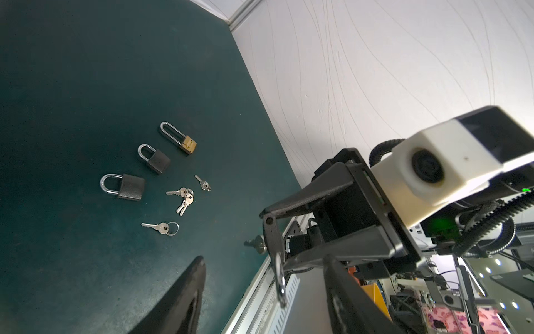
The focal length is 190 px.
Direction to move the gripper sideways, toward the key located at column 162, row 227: left.
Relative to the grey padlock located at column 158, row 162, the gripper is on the right.
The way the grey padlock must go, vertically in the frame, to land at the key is down.
